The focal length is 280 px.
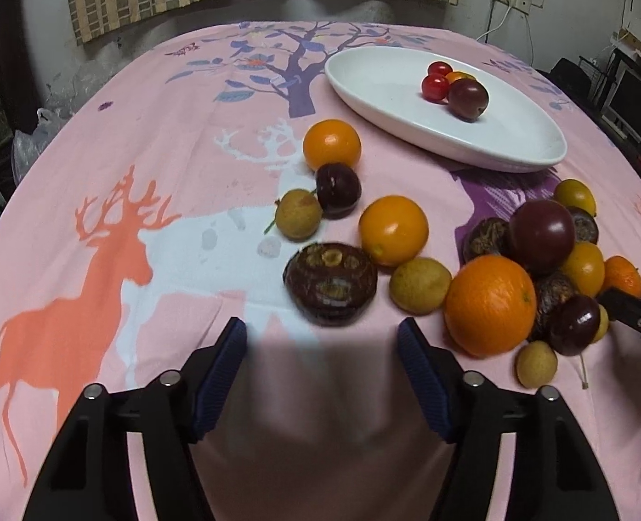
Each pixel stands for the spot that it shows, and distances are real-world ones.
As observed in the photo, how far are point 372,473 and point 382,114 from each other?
20.3 centimetres

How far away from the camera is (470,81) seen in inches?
7.87

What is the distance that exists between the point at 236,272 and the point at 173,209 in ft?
0.221

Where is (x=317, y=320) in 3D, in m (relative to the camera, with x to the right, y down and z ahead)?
(-0.001, 0.027, 0.125)

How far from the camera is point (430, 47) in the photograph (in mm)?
390

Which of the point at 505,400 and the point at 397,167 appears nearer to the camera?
the point at 505,400

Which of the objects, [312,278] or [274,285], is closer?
[312,278]

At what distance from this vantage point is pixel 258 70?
292 millimetres

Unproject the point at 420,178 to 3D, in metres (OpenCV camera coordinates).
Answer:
(0.068, -0.055, 0.177)

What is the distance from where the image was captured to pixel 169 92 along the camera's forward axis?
0.260 metres

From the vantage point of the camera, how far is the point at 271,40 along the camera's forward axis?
1.192ft

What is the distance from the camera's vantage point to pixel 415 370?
0.093 meters

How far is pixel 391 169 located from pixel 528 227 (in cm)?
10.4

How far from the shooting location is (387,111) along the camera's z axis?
165mm

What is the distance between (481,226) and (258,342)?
12.9cm

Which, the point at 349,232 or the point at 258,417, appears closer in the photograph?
the point at 258,417

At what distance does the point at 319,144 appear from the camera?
0.526 ft

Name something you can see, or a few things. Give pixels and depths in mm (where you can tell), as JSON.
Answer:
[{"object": "white oval plate", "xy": [394, 106]}, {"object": "dark brown chestnut", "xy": [331, 283], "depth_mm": 114}]
